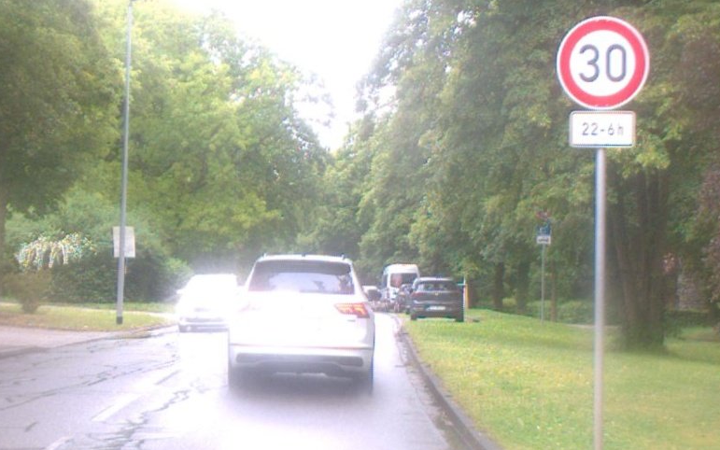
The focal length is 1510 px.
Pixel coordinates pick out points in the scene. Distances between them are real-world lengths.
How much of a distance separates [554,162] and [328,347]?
14.2 m

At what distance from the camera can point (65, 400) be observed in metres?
16.2

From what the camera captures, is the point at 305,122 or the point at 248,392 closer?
the point at 248,392

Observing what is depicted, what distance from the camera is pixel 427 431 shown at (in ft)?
46.1

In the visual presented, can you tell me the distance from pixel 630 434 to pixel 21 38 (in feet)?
59.7

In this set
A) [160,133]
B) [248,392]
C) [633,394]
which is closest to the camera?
[633,394]

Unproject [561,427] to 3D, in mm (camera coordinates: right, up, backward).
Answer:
(1690, -1627, -12899)

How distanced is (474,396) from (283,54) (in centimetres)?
5707

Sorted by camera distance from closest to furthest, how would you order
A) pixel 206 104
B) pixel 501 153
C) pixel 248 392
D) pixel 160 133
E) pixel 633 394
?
pixel 633 394 → pixel 248 392 → pixel 501 153 → pixel 160 133 → pixel 206 104

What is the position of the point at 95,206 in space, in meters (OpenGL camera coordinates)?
(-10.23, 0.67, -57.89)

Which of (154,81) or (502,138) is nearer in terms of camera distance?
(502,138)

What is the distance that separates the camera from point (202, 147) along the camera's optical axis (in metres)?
75.7

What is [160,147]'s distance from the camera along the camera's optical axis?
7376 cm

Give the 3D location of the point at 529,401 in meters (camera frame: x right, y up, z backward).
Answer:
(1.66, -1.66, -15.03)

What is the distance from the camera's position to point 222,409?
618 inches

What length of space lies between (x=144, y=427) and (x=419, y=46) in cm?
1916

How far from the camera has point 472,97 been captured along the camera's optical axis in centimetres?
3270

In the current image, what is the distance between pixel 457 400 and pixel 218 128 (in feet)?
174

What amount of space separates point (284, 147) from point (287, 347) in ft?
173

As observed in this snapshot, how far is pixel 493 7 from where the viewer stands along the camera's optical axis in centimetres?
3664

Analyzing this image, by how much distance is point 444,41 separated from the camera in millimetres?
32024

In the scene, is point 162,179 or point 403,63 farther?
point 162,179

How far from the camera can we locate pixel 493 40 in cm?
3167
